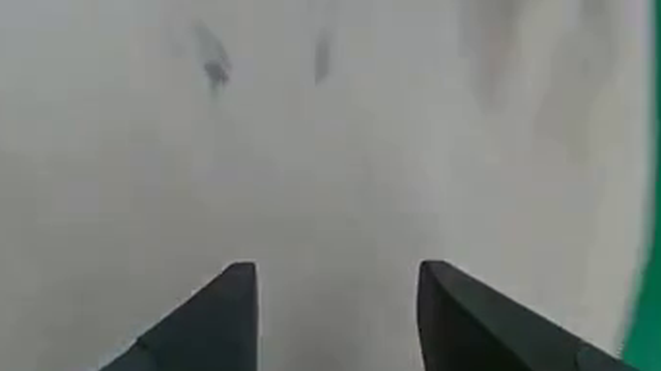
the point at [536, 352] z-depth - 77 mm
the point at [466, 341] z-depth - 92 mm
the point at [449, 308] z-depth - 98 mm
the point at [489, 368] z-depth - 85 mm
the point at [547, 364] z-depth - 74 mm
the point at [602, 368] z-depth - 71 mm
